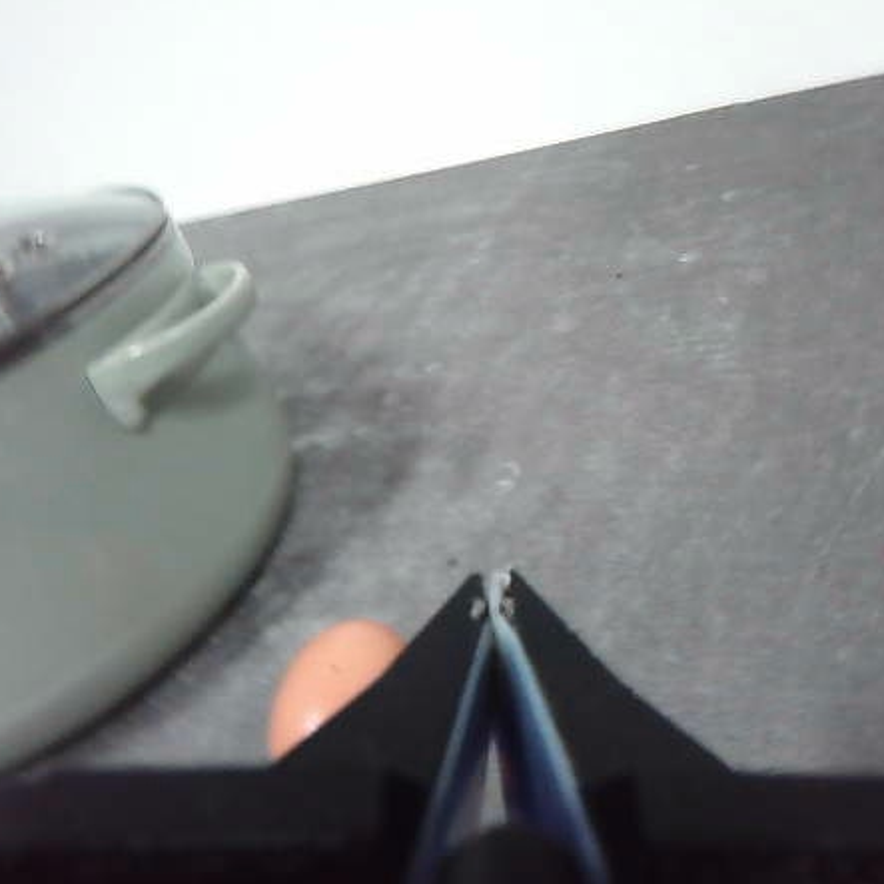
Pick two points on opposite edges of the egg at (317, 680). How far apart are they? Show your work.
Real size ≈ 4.4 cm
Endpoints: (267, 722), (386, 625)
Size in the image = √((386 − 267)² + (722 − 625)²) = 154 px
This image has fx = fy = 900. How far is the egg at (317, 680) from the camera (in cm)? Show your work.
Depth = focal length × real size ÷ size in the image = 900 × 4.4 ÷ 154 = 25.7 cm
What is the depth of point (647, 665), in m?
0.278
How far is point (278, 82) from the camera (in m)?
0.824
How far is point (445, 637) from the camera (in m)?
0.105
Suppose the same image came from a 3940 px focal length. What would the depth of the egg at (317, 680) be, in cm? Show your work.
Depth = focal length × real size ÷ size in the image = 3940 × 4.4 ÷ 154 = 112.6 cm
